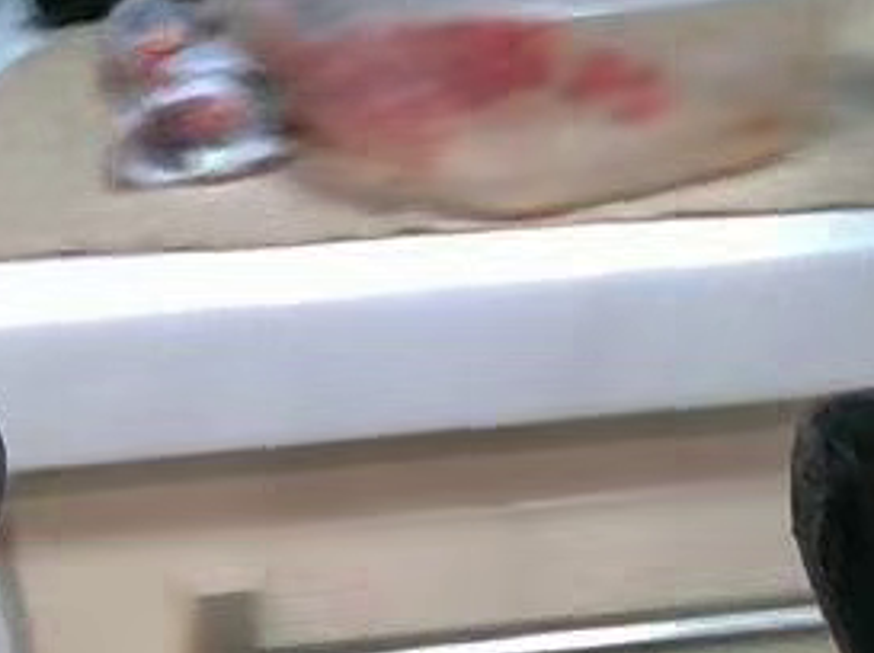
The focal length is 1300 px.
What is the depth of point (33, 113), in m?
0.39
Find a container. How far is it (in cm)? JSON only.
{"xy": [481, 40], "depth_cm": 26.3}
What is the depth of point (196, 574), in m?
0.30
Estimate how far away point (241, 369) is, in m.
0.27
